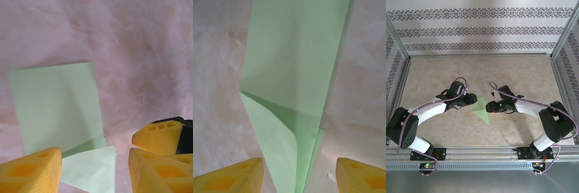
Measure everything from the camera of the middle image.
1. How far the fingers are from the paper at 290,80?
72 mm.
